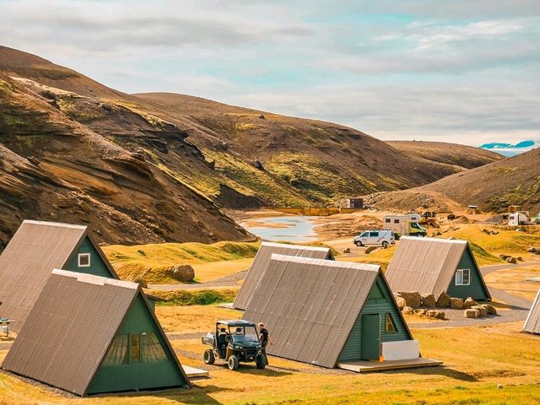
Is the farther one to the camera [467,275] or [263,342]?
[467,275]

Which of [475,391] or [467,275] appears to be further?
[467,275]

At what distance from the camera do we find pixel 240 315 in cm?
6091

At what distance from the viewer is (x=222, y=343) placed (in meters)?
42.9

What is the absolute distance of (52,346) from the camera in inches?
1496

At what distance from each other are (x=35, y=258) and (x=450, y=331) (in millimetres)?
24944

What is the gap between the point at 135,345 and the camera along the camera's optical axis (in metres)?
36.5

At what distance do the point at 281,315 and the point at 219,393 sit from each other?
42.3 feet

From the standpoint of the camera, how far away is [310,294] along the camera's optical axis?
47531 mm

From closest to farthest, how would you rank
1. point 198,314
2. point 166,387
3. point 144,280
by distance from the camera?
point 166,387, point 198,314, point 144,280

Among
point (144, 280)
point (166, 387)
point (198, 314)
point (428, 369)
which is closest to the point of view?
point (166, 387)

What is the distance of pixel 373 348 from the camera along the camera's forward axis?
44.7 metres

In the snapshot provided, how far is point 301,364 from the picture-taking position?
44.4 meters

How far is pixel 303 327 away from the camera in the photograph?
46406 millimetres

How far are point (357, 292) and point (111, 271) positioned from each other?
1656 centimetres

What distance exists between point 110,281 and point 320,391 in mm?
9450

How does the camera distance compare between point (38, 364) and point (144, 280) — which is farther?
point (144, 280)

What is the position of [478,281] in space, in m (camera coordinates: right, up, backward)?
(15.98, -6.04, -71.75)

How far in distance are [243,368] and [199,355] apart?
393 centimetres

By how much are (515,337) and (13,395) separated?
31214 mm

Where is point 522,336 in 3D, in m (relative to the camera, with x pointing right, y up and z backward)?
(14.87, -7.87, -55.19)

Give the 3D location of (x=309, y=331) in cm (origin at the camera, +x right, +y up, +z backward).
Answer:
(192, -631, -4600)

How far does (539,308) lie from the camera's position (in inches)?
2261
